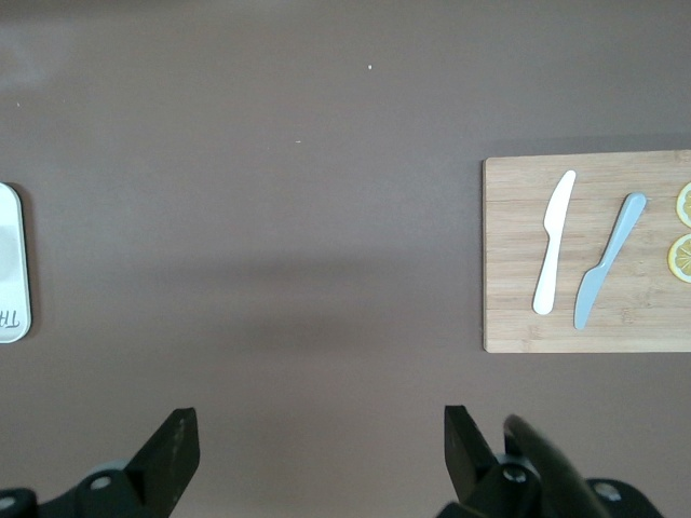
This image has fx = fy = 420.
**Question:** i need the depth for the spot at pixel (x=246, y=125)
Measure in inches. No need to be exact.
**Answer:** Estimated at 21 inches.

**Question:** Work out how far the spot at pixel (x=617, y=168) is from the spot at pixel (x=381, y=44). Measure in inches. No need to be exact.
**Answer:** roughly 12 inches

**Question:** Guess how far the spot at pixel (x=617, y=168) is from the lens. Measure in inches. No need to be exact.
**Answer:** It's roughly 19 inches from the lens.

